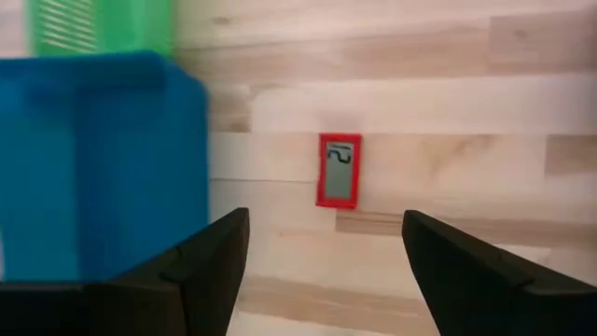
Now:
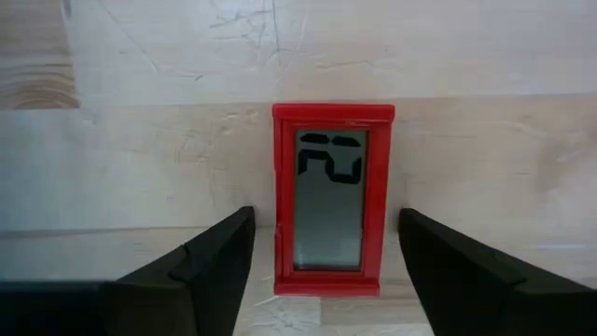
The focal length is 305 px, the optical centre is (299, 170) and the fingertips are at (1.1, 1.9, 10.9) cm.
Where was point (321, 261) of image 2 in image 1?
[335, 196]
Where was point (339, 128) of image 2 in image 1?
[342, 142]
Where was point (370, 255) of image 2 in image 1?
[353, 194]
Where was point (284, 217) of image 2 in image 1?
[322, 176]
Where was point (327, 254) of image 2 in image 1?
[338, 193]
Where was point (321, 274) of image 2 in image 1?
[335, 200]
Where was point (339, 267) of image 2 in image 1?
[344, 200]
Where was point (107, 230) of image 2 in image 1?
[262, 180]
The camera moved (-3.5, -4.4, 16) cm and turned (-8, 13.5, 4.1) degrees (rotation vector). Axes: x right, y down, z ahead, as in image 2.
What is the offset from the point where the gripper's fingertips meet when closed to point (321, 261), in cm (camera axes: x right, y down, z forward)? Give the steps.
Same point in image 1: (335, 196)
Lens distortion: small
Corrected for the turn = (335, 196) rotated by (8, -13.5, -4.1) degrees = (263, 153)
Disparity in y = 153 − 261 = -108 px
Pixels from centre = 153 − 170 = -17 px
Depth = (focal length × move down − pixels from centre × move ahead) ÷ disparity = (305 × (-4.4) − (-17) × 16) ÷ (-108) = (-1342 − (-272)) ÷ (-108) = -1070 ÷ (-108) = 9.9 cm
Right of the camera = (x − centre x) × depth ÷ focal length = (321 − 299) × 9.9 ÷ 305 = 0.7 cm
Down from the camera = (y − centre y) × depth ÷ focal length = (261 − 170) × 9.9 ÷ 305 = 3.0 cm
Offset = (right, down, depth) − fingertips = (0.7, 3.0, 9.9) − (1.1, 1.9, 10.9) = (-0.4, 1.1, -1.0) cm
Between the fingers? yes
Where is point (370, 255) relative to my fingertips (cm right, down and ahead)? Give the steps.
Same point in image 1: (353, 194)
Lens distortion: small
Corrected for the turn = (353, 194) rotated by (8, -13.5, -4.1) degrees = (281, 150)
Disparity in y = 150 − 255 = -105 px
Pixels from centre = 150 − 170 = -20 px
Depth = (focal length × move down − pixels from centre × move ahead) ÷ disparity = (305 × (-4.4) − (-20) × 16) ÷ (-105) = (-1342 − (-320)) ÷ (-105) = -1022 ÷ (-105) = 9.7 cm
Right of the camera = (x − centre x) × depth ÷ focal length = (370 − 299) × 9.7 ÷ 305 = 2.3 cm
Down from the camera = (y − centre y) × depth ÷ focal length = (255 − 170) × 9.7 ÷ 305 = 2.7 cm
Offset = (right, down, depth) − fingertips = (2.3, 2.7, 9.7) − (1.1, 1.9, 10.9) = (1.2, 0.8, -1.2) cm
Between the fingers? yes
